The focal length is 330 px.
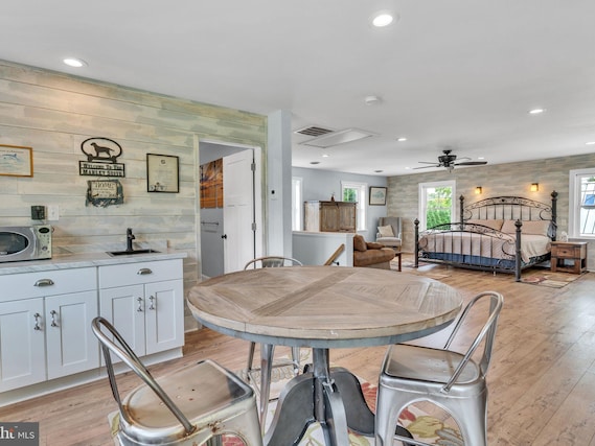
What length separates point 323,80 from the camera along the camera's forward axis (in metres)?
2.85

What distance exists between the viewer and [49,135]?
265cm

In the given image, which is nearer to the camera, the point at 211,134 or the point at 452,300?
the point at 452,300

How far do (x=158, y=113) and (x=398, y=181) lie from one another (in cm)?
801

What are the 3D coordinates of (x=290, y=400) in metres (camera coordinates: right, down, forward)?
(-0.03, 0.76, 1.40)

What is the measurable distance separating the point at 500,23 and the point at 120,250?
3316 millimetres

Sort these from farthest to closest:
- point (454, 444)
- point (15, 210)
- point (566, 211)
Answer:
point (566, 211)
point (15, 210)
point (454, 444)

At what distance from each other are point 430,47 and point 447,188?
7340 mm

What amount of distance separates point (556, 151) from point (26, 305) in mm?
8094

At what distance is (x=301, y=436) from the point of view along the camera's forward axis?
1.42m

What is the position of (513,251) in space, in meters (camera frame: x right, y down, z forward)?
(3.89, 0.51, 5.85)

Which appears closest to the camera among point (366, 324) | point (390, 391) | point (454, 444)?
point (366, 324)

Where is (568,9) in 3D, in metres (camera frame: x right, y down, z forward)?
(1.53, -1.21, 1.84)

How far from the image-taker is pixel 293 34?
2.13 m

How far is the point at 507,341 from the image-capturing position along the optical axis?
3.05 meters

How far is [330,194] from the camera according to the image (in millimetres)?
8764

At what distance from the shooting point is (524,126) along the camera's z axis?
14.3ft

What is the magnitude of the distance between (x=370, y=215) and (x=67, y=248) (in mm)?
8108

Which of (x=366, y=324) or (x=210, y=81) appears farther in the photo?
(x=210, y=81)

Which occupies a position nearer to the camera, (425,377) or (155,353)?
(425,377)

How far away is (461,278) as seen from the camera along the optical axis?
595 centimetres

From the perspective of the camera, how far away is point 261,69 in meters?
2.62

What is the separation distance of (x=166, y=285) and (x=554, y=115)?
182 inches
